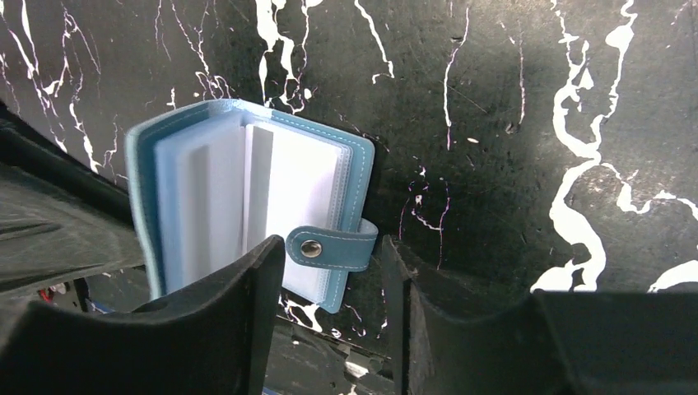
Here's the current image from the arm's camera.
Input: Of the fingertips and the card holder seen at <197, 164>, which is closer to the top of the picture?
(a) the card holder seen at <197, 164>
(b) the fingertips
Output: (a) the card holder seen at <197, 164>
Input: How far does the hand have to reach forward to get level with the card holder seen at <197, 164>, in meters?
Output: 0.018 m.
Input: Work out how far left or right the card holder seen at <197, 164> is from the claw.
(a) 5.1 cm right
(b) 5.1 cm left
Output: (b) 5.1 cm left
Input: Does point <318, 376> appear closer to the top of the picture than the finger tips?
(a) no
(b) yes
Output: (a) no
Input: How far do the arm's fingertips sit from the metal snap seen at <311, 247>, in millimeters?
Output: 13 mm.
